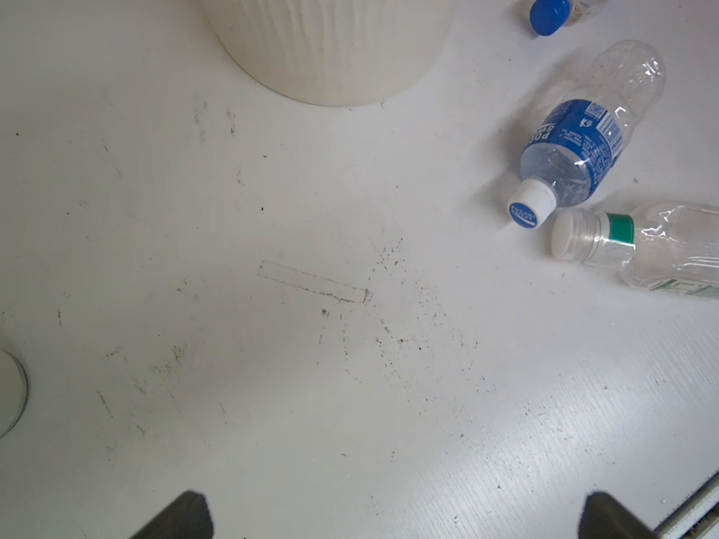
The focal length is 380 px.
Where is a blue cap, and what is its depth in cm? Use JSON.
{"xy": [551, 11], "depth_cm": 32.8}
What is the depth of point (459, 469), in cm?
28.5
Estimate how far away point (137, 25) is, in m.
0.319
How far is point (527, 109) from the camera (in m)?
0.346
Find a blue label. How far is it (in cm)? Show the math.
Location: (577, 126)
Opposite edges: (549, 113), (614, 162)
Apparent size = sqrt((614 - 549)^2 + (162 - 113)^2) = 81 px
Physical size ≈ 5.9 cm
Distance = focal length * physical size / apparent size = 380 * 5.9 / 81 = 27.7 cm
